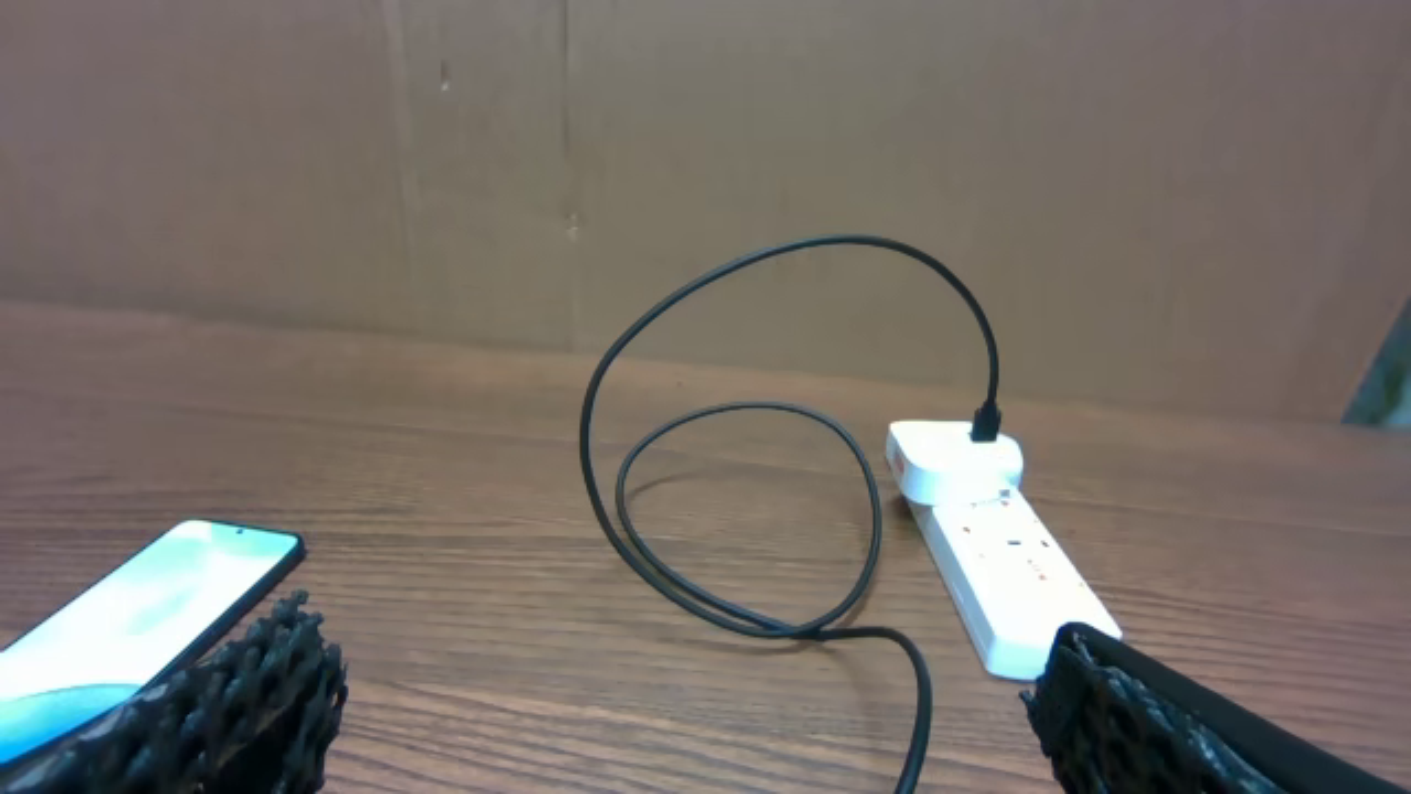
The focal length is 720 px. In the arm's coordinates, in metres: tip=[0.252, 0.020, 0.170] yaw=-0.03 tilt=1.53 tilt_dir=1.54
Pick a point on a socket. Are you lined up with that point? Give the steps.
Socket: pixel (1004, 541)
Going straight down, the gripper lands: below the image
Gap right in the image ≈ 0.169 m
Gap up in the image ≈ 0.237 m
Image right, in the arm's axes = (cos(yaw), sin(yaw)) = (cos(-0.03), sin(-0.03)) = (1.000, -0.030)
Image up, in the arm's axes = (-sin(yaw), cos(yaw)) = (0.030, 1.000)
Move = gap right · image right + gap up · image up = 0.169 · (1.000, -0.030) + 0.237 · (0.030, 1.000) = (0.176, 0.232) m
Goal = tip + move = (0.252, 0.020) + (0.176, 0.232) = (0.428, 0.252) m
Distance to move = √(0.176² + 0.232²) = 0.291 m
Lined up (within 0.02 m)? 0.291 ≥ 0.02, so no
